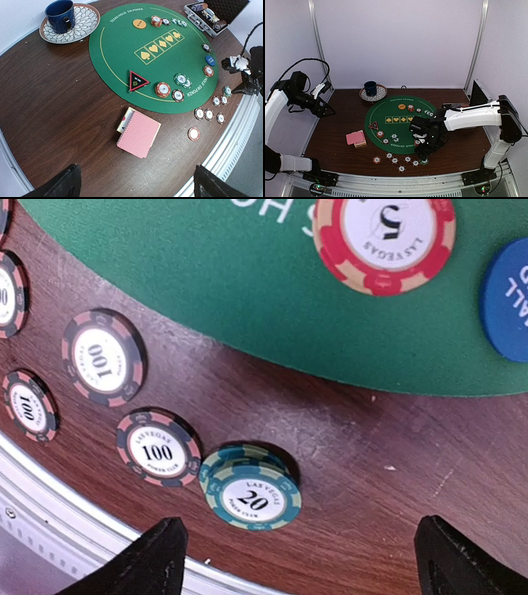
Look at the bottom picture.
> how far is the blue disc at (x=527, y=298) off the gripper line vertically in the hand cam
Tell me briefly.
Should be 76 millimeters up.
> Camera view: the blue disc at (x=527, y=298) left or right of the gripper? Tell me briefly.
From what I can see, right.
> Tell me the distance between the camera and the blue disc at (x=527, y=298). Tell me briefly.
Roughly 90 millimeters.
